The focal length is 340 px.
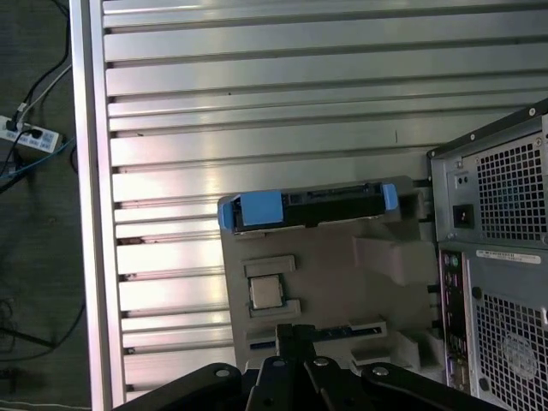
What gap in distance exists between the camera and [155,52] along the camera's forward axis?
0.38m

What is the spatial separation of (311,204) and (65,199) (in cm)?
122.9

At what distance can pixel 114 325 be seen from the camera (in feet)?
1.21

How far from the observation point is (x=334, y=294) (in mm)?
368

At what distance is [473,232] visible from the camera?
0.33 m

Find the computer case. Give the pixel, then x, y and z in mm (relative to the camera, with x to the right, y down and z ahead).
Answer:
[505,258], at (184, 38, 265)

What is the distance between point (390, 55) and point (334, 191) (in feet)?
0.83

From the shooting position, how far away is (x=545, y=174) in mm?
228

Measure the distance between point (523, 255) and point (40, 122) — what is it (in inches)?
56.69

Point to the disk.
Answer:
[330,199]

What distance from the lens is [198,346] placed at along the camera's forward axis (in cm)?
37.1

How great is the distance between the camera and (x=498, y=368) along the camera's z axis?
28.3 centimetres

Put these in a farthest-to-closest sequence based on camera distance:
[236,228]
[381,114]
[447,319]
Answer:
1. [381,114]
2. [447,319]
3. [236,228]

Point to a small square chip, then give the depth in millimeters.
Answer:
[266, 294], 357 millimeters

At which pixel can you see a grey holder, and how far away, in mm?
[342, 283], 369 mm

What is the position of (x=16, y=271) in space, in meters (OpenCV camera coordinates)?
(-0.889, 0.214, 1.169)

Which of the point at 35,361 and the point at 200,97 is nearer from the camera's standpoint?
the point at 200,97

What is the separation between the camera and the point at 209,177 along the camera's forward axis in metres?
0.38

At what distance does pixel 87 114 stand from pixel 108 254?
0.16m

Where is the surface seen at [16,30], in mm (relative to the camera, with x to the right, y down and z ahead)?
(-932, -654, 1228)

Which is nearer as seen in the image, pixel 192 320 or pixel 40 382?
pixel 192 320
